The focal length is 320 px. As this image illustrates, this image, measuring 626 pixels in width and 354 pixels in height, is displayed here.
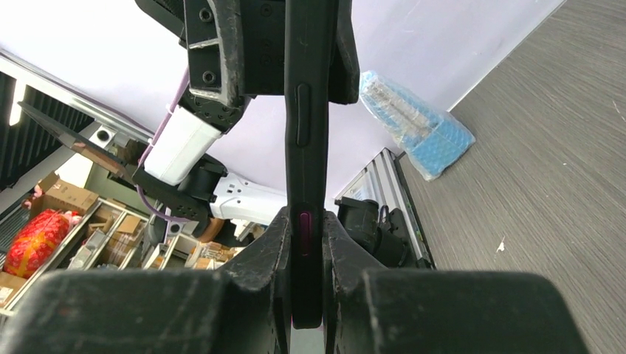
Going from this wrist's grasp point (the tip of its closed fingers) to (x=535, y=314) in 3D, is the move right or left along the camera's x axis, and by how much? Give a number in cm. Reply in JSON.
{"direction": "right", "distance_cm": 2.5}

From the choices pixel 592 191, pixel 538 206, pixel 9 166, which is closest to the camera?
pixel 592 191

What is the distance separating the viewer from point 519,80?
52.2cm

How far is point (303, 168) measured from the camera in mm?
99

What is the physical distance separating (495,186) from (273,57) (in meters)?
0.419

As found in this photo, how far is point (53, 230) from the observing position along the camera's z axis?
3.283 meters

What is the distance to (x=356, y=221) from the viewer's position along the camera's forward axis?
48.8 centimetres

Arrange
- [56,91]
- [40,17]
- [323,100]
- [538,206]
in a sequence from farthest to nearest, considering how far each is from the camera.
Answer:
[56,91], [40,17], [538,206], [323,100]

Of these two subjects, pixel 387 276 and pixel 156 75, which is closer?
pixel 387 276

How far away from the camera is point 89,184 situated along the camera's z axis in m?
3.813

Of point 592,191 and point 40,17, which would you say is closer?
point 592,191

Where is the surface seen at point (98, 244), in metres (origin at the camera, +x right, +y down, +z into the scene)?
(-2.436, 0.748, 3.560)

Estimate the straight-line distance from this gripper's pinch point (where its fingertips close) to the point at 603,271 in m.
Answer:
0.334

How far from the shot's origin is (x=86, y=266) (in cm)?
335.6

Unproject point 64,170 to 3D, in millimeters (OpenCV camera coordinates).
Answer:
(-2968, -88, 3745)

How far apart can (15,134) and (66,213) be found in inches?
36.88

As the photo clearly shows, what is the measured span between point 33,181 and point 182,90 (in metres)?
4.468

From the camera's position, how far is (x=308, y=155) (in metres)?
0.098

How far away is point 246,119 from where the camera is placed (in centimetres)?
74.3

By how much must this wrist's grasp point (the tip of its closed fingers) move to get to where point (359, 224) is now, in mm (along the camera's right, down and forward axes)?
(71, 54, 337)

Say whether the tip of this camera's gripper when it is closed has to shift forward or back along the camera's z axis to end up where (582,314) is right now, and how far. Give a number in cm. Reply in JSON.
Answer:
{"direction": "forward", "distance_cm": 15.7}

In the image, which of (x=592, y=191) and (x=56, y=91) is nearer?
(x=592, y=191)

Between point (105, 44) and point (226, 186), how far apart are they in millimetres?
434

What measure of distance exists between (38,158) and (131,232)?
4.520 feet

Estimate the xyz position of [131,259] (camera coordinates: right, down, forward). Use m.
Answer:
(-2.112, 0.932, 3.638)

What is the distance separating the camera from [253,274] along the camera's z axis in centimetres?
7.2

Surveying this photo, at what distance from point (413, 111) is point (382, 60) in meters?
0.185
